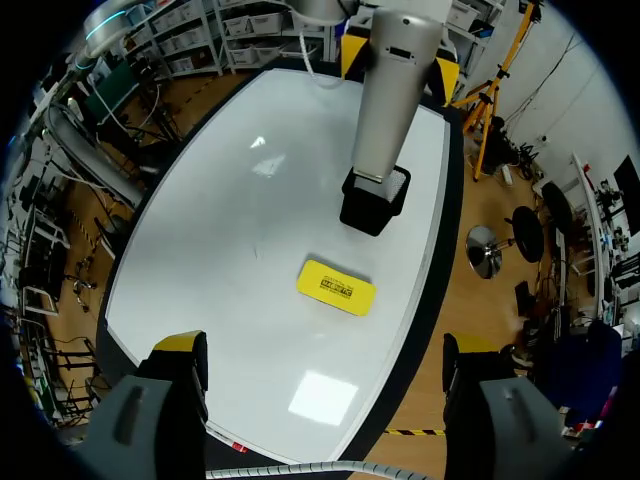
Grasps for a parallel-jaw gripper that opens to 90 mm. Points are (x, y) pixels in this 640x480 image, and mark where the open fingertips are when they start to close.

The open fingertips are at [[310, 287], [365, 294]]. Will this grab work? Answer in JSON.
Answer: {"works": false, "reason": "too_narrow"}

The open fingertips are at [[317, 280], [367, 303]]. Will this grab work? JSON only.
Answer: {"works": false, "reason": "too_narrow"}

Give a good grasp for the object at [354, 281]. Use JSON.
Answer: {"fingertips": [[326, 311], [344, 268]]}

